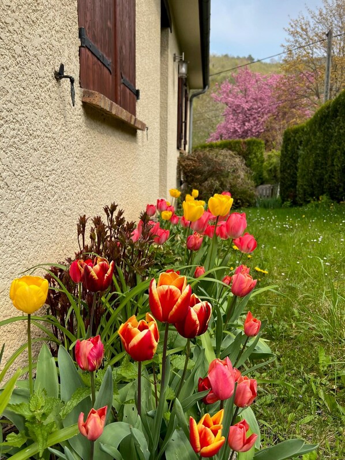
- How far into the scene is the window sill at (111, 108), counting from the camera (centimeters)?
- Maybe 366cm.
